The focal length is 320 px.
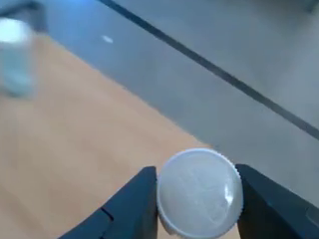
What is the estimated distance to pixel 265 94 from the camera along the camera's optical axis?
1.91 meters

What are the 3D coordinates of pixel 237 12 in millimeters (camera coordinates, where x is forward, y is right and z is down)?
(2376, 580, -791)

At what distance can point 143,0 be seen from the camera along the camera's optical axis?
7.206ft

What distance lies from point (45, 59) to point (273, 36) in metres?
2.27

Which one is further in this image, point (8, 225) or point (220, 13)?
point (220, 13)

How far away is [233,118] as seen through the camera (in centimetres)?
172.8

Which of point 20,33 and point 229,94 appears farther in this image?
point 229,94

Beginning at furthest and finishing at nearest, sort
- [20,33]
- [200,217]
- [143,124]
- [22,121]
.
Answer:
[143,124], [22,121], [20,33], [200,217]

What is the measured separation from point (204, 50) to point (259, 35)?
51.5 cm

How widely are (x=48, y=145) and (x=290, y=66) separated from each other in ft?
7.06

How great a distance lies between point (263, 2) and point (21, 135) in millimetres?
2658

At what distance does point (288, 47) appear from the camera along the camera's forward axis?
7.444ft

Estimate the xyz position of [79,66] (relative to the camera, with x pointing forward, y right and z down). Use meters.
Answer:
(0.312, -0.077, -0.051)

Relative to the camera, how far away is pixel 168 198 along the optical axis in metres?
0.09

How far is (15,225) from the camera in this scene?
21.2 cm

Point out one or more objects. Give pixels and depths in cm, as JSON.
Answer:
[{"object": "white-capped bottle", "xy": [200, 194], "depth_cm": 9.1}]

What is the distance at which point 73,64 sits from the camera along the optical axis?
31.2cm

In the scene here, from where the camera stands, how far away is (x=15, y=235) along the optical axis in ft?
0.68
